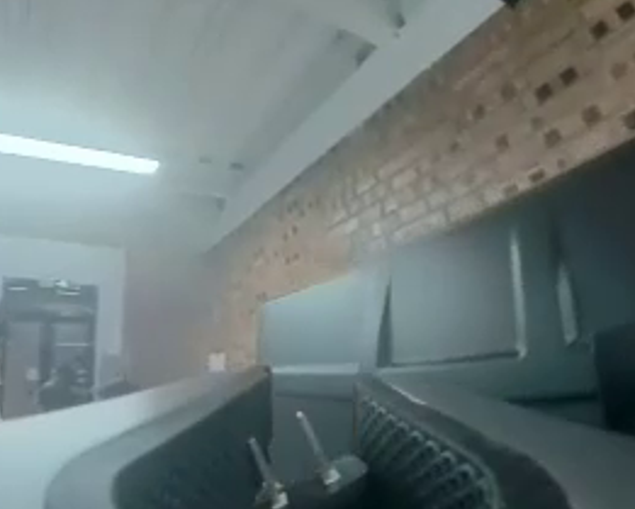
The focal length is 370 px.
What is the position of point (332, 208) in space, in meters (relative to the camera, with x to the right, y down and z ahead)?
(0.061, -0.190, 1.503)

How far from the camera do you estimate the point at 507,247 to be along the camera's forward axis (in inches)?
9.05

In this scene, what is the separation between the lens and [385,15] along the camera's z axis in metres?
1.204

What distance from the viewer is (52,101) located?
1569mm

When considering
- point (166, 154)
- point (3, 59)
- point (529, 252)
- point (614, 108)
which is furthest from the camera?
point (166, 154)

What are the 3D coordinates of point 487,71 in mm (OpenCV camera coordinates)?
(490, -507, 905)

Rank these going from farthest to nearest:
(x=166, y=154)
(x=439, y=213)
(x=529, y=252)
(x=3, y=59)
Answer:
(x=166, y=154) > (x=3, y=59) > (x=439, y=213) > (x=529, y=252)

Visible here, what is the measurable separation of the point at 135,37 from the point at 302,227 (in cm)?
113.6

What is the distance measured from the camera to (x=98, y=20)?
1185mm

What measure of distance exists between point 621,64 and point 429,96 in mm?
591

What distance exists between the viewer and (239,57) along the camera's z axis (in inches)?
59.02

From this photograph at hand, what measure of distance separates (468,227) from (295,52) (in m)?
1.538

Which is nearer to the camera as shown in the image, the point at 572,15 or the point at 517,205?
the point at 517,205

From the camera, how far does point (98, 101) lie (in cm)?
164.3

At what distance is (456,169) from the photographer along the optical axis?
1002 millimetres

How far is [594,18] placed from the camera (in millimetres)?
634

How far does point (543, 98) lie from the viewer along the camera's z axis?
772 millimetres

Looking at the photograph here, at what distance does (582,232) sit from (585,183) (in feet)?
0.106

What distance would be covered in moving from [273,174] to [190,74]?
2.258ft

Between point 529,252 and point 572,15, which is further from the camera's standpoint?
point 572,15

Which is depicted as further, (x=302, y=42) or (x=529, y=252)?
(x=302, y=42)

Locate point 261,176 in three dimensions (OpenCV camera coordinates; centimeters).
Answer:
(-33.2, -45.5, 210.8)

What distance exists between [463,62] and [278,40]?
84.4 cm
